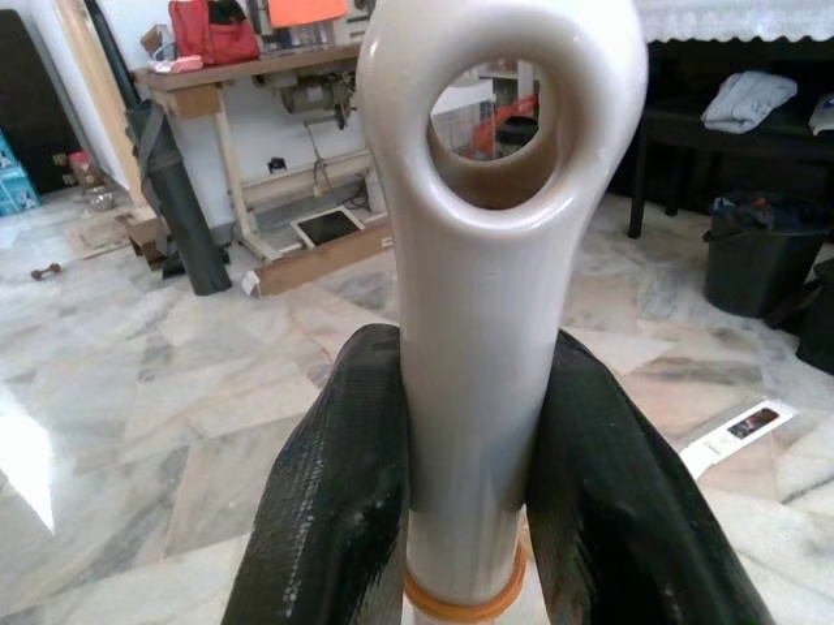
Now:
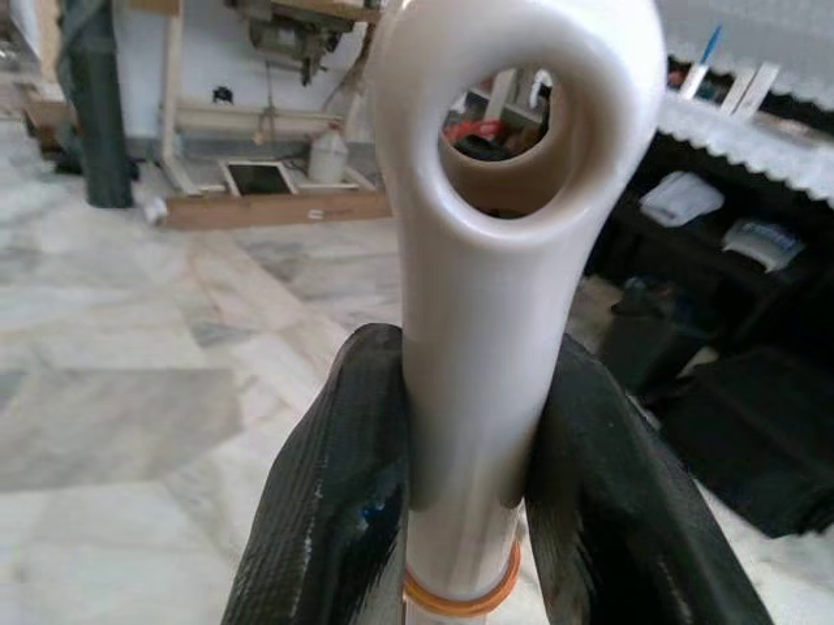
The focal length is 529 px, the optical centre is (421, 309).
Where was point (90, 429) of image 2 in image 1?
[250, 480]
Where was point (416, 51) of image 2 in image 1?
moved
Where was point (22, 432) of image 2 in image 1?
[199, 496]
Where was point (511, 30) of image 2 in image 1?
moved
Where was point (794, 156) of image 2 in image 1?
out of view
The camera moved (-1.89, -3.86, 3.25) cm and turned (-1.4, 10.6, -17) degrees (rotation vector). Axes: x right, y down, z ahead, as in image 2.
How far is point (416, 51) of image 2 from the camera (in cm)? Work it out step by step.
In image 1: it moved, so can't triangulate
Depth by eye ≈ 6.4 cm
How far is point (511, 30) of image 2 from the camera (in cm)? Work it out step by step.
In image 1: it moved, so can't triangulate
Depth by eye ≈ 6.3 cm
